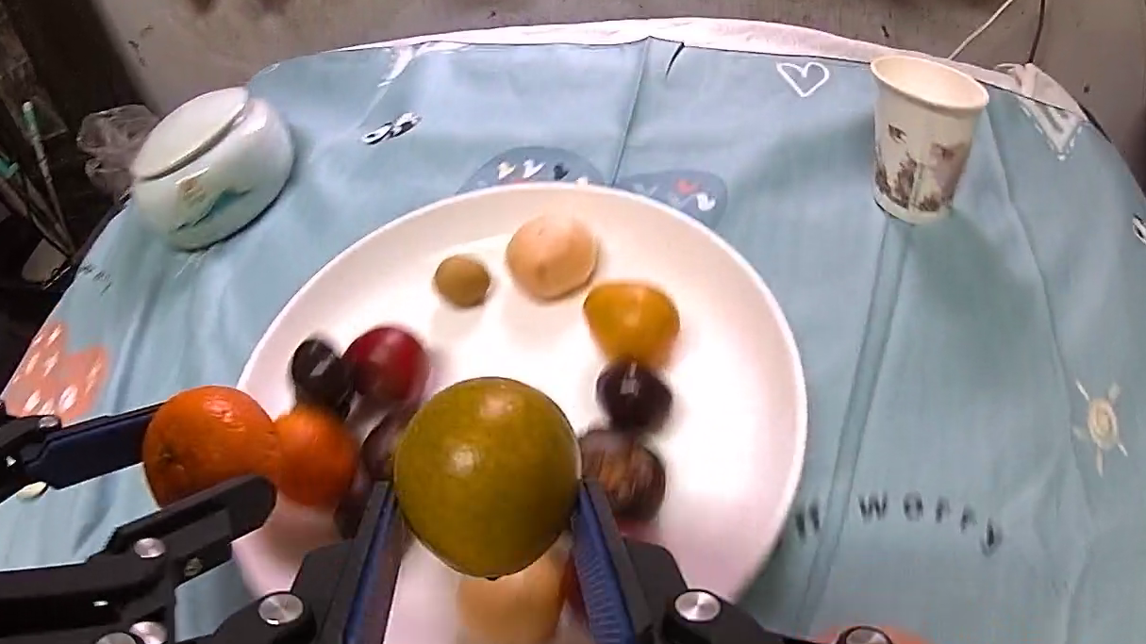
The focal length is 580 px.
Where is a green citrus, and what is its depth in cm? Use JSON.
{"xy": [488, 477], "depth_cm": 10.6}
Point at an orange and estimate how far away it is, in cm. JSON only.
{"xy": [207, 444], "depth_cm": 15.0}
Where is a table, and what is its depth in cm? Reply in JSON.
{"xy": [971, 397], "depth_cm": 20.0}
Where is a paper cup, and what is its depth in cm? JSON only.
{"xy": [924, 142], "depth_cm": 22.7}
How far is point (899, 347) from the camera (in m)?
0.23
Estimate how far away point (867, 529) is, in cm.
18.9
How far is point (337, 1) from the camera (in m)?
0.97
